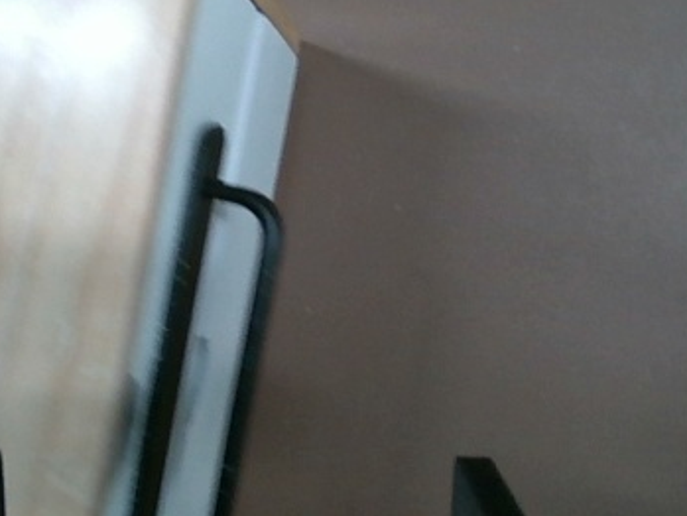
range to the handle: 276 millimetres.
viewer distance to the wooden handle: No wooden handle visible.
